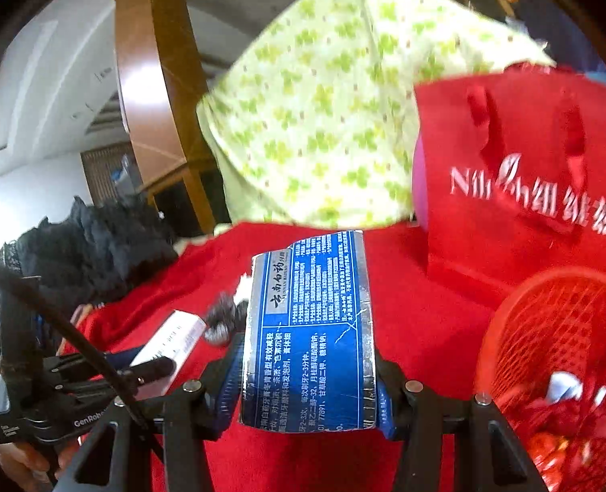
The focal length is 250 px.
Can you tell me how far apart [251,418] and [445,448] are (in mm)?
203

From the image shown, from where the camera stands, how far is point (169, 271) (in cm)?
77.1

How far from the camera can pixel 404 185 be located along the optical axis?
84.3cm

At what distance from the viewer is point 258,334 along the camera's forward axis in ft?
0.335

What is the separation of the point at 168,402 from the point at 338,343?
0.223ft

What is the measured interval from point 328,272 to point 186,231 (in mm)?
1222

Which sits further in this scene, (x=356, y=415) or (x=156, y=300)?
(x=156, y=300)

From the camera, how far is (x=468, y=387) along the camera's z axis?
0.630 feet

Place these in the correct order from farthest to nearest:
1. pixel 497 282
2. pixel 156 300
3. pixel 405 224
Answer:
pixel 405 224 > pixel 156 300 > pixel 497 282

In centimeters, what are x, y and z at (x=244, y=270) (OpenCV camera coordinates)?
(-16.8, 6.7, 69.0)

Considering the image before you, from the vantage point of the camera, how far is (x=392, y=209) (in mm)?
832

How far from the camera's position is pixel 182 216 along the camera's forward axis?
45.12 inches

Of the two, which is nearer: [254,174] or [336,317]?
[336,317]

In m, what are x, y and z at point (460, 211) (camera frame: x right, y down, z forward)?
(0.229, -0.056, 0.307)

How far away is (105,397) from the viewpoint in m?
0.091

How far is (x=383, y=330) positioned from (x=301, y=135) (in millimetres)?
898

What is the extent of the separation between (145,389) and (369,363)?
0.191 metres

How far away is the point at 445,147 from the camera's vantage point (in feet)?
0.957

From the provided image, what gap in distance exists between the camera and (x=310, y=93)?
921 mm

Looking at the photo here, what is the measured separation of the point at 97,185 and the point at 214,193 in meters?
3.812

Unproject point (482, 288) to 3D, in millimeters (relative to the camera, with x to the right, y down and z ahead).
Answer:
(270, 55, 295)

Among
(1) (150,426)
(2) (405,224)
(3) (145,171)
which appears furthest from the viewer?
(3) (145,171)

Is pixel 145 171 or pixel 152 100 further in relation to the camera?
pixel 145 171
